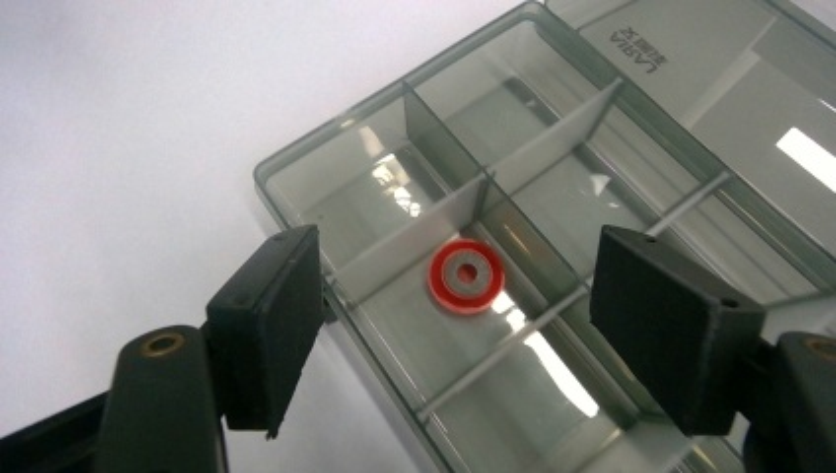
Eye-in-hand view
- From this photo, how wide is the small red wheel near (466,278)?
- 3 centimetres.
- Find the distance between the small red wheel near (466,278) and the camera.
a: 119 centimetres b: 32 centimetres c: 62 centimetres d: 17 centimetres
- d
